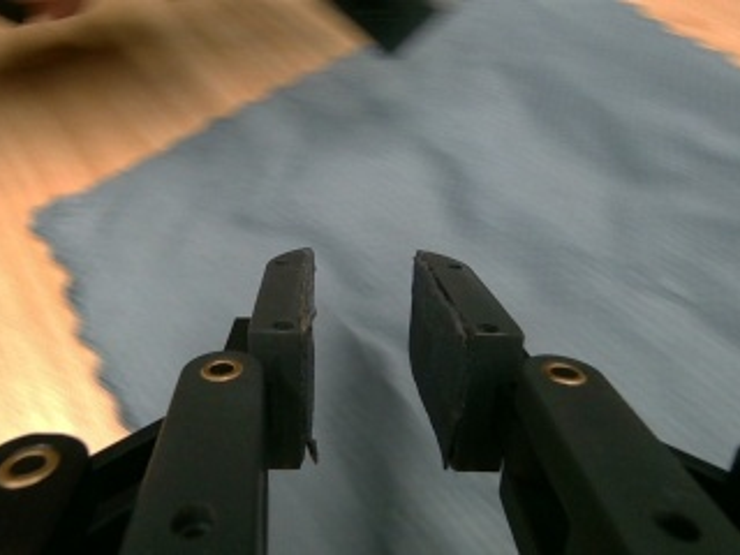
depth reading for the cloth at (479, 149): 17.3 cm
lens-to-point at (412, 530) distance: 10.9 cm
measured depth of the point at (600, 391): 6.8 cm
